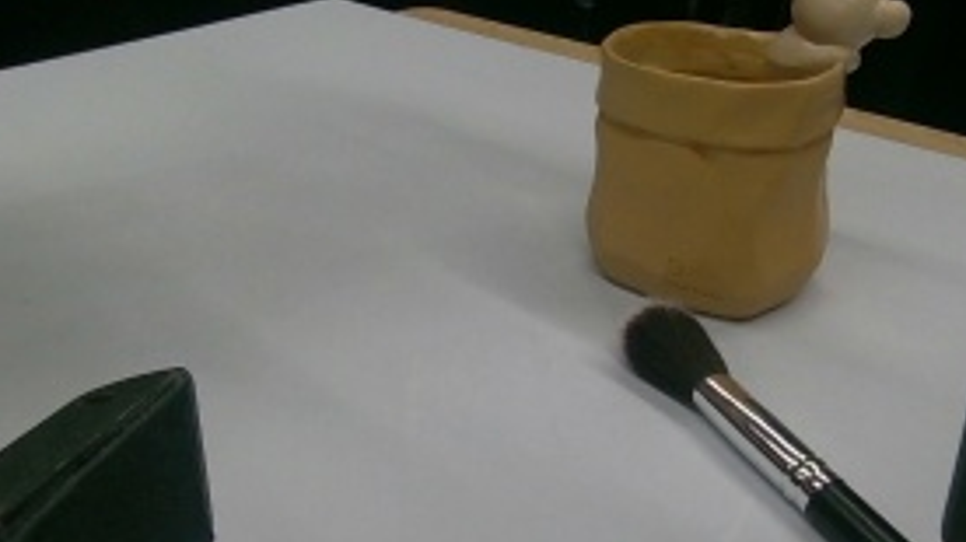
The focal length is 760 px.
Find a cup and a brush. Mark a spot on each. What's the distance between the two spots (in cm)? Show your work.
Cup: pixel (708, 204), depth ≈ 23.4 cm
Brush: pixel (677, 361), depth ≈ 21.9 cm
Gap in the image plane ≈ 5.1 cm
Depth gap = 23.4 - 21.9 = 1.5 cm
Distance = √(gap in the image plane² + depth gap²) = √(5.1² + 1.5²) = 5.3 cm
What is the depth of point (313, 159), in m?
0.366
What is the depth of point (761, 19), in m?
1.868
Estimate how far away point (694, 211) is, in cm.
23.7
